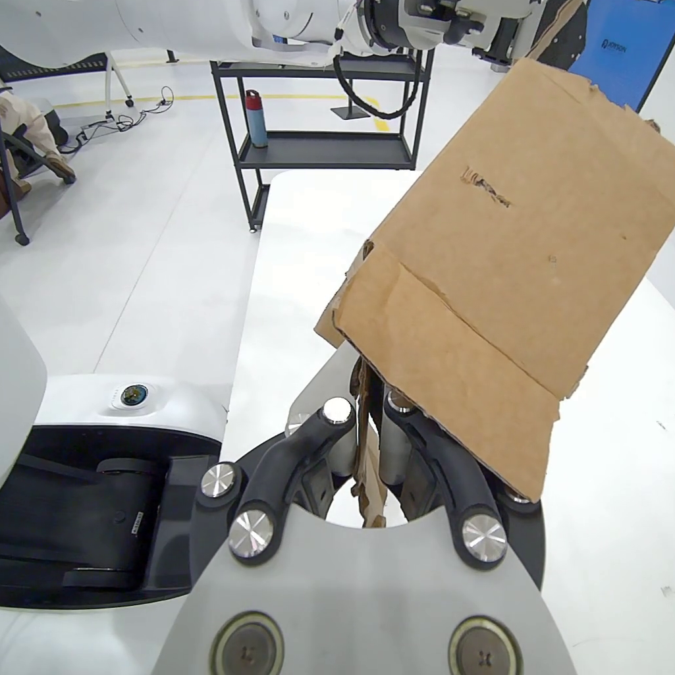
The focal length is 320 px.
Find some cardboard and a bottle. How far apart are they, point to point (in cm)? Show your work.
Cardboard: at (485, 292), depth: about 8.3 cm
Bottle: at (251, 99), depth: about 119.2 cm
Gap across the image: about 99.3 cm
Depth gap = 119.2 - 8.3 = 110.9 cm
Straight-line distance = sqrt(gap across the image^2 + depth gap^2) = sqrt(99.3^2 + 110.9^2) = 148.9 cm
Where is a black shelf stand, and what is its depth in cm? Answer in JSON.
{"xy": [289, 149], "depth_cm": 128.0}
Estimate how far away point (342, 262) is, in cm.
44.2
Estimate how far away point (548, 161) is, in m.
0.083
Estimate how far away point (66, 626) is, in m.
0.414
